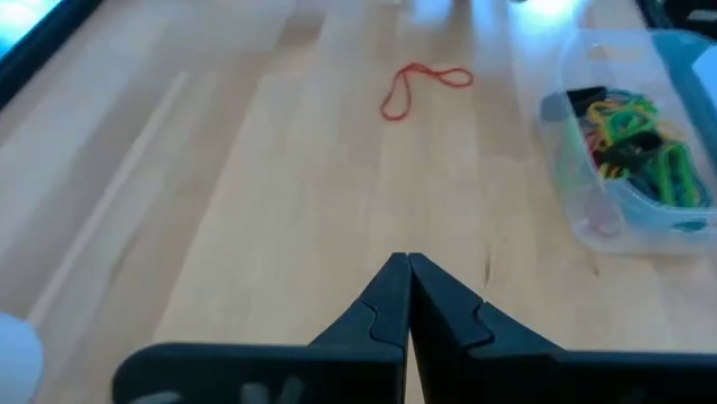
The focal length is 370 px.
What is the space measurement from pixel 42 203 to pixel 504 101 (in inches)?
17.63

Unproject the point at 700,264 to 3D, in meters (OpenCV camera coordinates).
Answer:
(0.282, 0.051, 0.296)

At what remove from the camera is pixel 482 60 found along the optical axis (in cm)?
43.2

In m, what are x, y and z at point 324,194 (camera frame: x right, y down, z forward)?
(-0.030, -0.007, 0.323)

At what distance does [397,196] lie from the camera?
1.061ft

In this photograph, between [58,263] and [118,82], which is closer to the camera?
[58,263]

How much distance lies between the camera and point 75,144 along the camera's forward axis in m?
0.34

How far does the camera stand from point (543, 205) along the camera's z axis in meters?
0.32

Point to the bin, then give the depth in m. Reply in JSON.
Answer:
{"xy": [630, 146], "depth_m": 0.302}

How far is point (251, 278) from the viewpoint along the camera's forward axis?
0.28 meters

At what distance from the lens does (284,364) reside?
35mm

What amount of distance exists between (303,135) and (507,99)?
0.734ft

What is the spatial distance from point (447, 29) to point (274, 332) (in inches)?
16.15

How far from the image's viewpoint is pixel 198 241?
294mm

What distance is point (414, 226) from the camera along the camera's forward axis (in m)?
0.31

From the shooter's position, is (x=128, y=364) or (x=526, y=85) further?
(x=526, y=85)

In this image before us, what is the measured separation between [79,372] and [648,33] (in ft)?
2.28

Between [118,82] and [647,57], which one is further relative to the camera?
[647,57]
